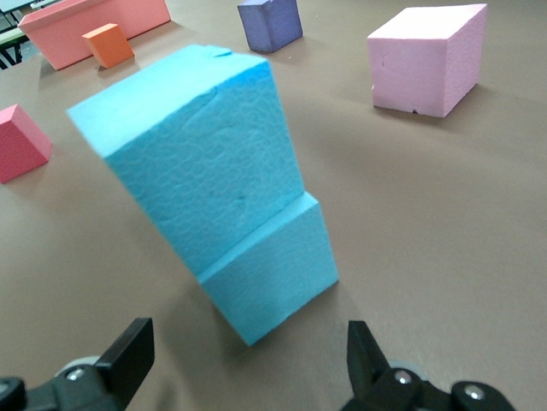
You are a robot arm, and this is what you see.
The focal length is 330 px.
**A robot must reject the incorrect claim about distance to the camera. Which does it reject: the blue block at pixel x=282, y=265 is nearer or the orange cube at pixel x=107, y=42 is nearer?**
the orange cube is nearer

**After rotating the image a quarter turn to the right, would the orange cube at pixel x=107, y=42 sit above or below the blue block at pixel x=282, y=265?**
above

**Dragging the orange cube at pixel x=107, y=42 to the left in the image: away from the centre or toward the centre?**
away from the centre

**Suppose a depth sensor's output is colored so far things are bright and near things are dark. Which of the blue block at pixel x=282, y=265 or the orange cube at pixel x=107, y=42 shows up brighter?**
the orange cube

